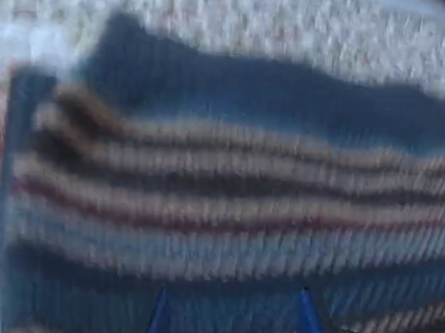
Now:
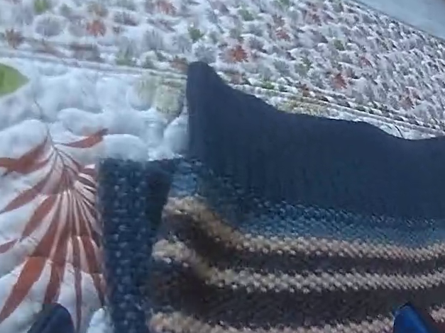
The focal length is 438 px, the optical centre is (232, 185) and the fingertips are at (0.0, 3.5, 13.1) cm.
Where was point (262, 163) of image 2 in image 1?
[164, 75]
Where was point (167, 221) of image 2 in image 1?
[46, 103]
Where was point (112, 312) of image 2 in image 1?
out of view
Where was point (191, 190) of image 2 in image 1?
[74, 81]
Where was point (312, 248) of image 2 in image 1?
[213, 141]
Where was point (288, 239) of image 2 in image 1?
[183, 132]
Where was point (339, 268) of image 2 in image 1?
[246, 160]
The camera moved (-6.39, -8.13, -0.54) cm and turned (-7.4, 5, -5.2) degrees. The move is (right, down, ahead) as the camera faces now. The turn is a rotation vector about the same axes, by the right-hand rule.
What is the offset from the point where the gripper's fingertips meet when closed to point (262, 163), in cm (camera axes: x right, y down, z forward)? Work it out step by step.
In image 1: (164, 75)
Lens distortion: small
With the camera's turn undone = (164, 75) rotated by (7.4, -5, 5.2) degrees = (134, 2)
Disparity in y = 2 - 163 = -161 px
Pixels from centre = 2 - 185 = -183 px
Depth = (focal length * move down - pixels from centre * move ahead) / disparity = (438 * (-8.13) - (-183) * (-0.54)) / (-161) = (-3560.94 - 98.82) / (-161) = -3659.76 / (-161) = 22.7 cm
Right of the camera = (x - centre x) * depth / focal length = (262 - 232) * 22.7 / 438 = 1.6 cm
Down from the camera = (y - centre y) * depth / focal length = (163 - 185) * 22.7 / 438 = -1.1 cm
From the fingertips = (right, down, depth) - fingertips = (1.6, -1.1, 22.7) - (0.0, 3.5, 13.1) = (1.6, -4.6, 9.6) cm
If I closed now, would that point be between the fingertips? no
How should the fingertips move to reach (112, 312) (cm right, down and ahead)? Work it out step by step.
In image 1: out of view, so can't triangulate
Depth by eye: about 16.0 cm
Right of the camera: about -4.7 cm
Down from the camera: about 4.9 cm
From the fingertips = (right, down, depth) - fingertips = (-4.7, 4.9, 16.0) - (0.0, 3.5, 13.1) = (-4.7, 1.4, 2.9) cm
If I closed now, would that point be between the fingertips? no
